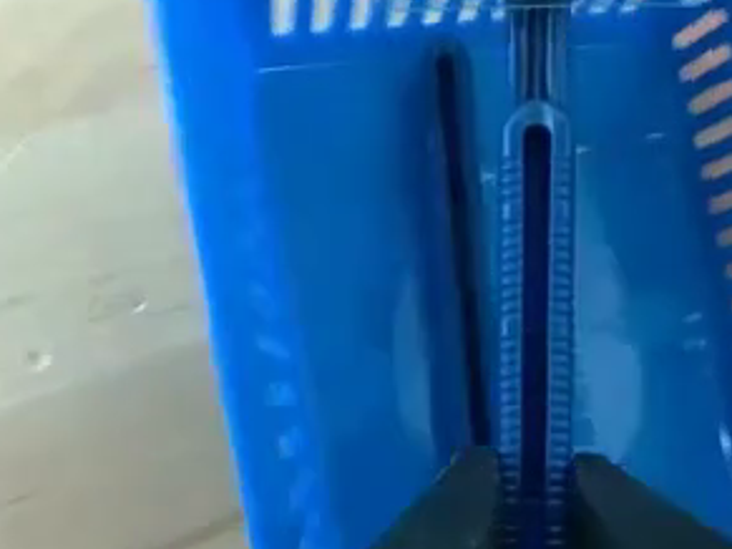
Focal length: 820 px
**Question:** Camera-to-thin razor-like stick at x=524, y=210 range (inches)?
**Answer:** 3.7 inches

**Question:** how far away is the point at x=300, y=210 from the camera in this shot
In inches, please.
**Answer:** 6.3 inches

**Question:** I'm wondering how far the thin razor-like stick at x=524, y=210 is from the point at x=456, y=285. In inches, please.
**Answer:** 2.7 inches

**Question:** what is distance of the point at x=451, y=76 to the camera
In inches, please.
**Answer:** 6.5 inches

**Question:** Not the pixel distance, the real one: how far is the point at x=451, y=76 from the point at x=282, y=331 (inches)?
**Answer:** 2.4 inches

**Question:** I want to know how far the point at x=282, y=331 is from the camera. In inches, please.
**Answer:** 5.8 inches

